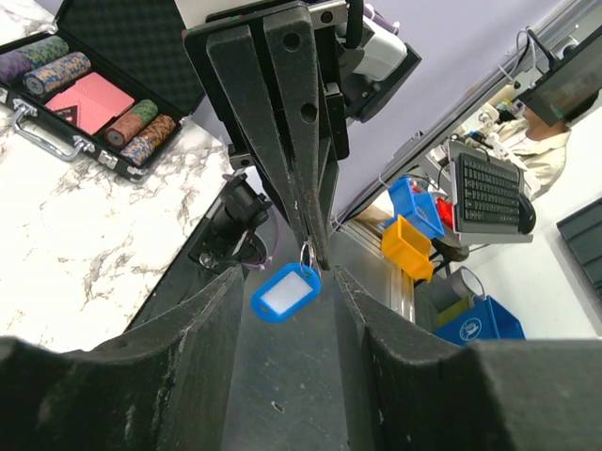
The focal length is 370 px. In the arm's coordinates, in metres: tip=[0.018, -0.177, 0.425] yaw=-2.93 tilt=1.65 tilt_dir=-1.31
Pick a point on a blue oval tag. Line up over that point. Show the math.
Blue oval tag: at (285, 293)
Spot straight below the gripper: below the image
Error right in the image ≈ 0.016 m
Error up in the image ≈ 0.014 m
Image right, in the arm's axes = (cos(yaw), sin(yaw)) = (cos(-2.93), sin(-2.93)) = (-0.978, -0.210)
Image up, in the arm's axes = (-sin(yaw), cos(yaw)) = (0.210, -0.978)
Move = error right × image right + error up × image up = 0.016 × (-0.978, -0.210) + 0.014 × (0.210, -0.978) = (-0.013, -0.017) m
Target = tip + move = (0.018, -0.177) + (-0.013, -0.017) = (0.005, -0.194) m
Distance to move = √((-0.013)² + (-0.017)²) = 0.021 m
Lined up before the move (within 0.02 m)? 0.021 ≥ 0.02, so no
